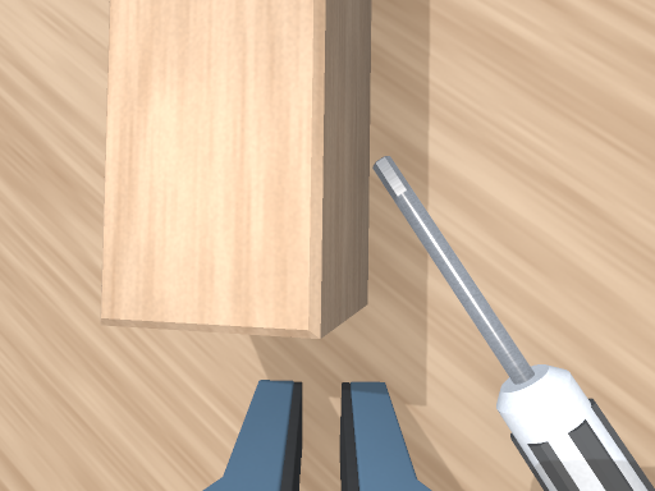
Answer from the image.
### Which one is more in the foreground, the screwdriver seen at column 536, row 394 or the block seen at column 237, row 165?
the block

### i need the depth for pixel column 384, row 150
4.4 inches

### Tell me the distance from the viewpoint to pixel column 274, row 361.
4.6 inches

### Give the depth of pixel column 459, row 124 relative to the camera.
4.2 inches

